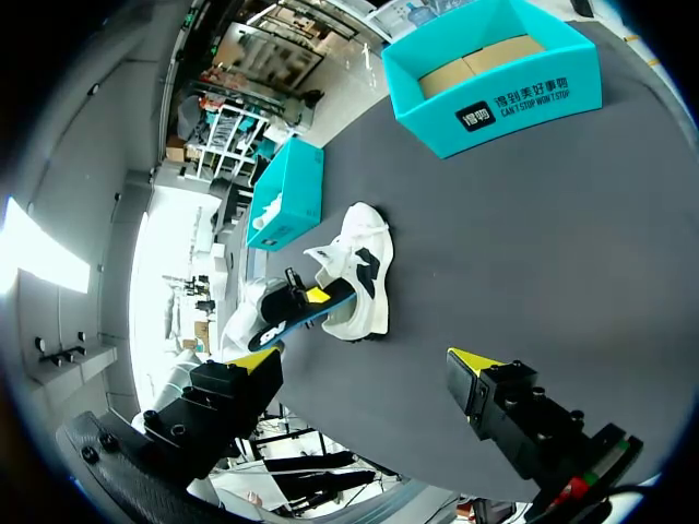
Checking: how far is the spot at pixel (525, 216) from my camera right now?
~275 millimetres.
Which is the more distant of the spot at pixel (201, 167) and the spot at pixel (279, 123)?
The spot at pixel (201, 167).
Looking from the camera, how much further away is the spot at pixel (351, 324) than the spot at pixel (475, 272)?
~78 millimetres.
